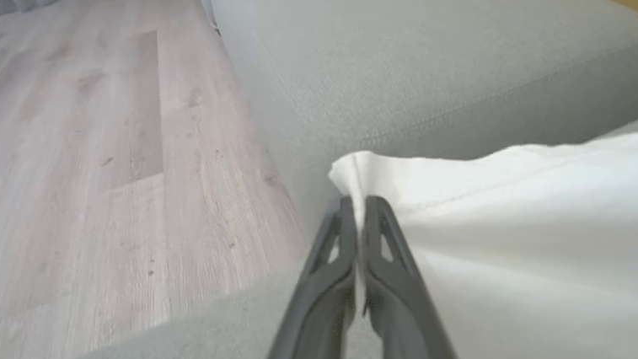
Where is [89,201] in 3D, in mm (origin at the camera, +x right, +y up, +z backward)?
(-564, -55, -1065)

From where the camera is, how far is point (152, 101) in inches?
56.70

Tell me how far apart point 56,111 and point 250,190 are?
98.5cm

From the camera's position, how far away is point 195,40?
1.835 meters

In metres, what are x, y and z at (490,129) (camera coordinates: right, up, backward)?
(0.205, 0.060, -0.476)

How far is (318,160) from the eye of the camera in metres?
0.500

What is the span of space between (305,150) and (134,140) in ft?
2.957

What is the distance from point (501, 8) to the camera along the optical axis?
0.585 meters

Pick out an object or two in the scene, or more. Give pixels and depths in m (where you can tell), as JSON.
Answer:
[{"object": "white sleeve", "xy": [578, 255]}, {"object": "pale wooden floor", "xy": [29, 147], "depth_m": 1.358}]

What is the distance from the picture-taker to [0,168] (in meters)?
1.284

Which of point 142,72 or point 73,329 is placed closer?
point 73,329

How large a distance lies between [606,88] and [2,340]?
42.57 inches

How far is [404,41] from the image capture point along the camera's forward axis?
56.0 centimetres

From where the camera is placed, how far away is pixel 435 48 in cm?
53.4

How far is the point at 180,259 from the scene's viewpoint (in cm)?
85.1

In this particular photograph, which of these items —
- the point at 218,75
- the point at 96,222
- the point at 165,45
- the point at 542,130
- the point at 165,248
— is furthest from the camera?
the point at 165,45

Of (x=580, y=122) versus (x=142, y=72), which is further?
(x=142, y=72)

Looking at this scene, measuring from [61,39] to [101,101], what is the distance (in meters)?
1.045
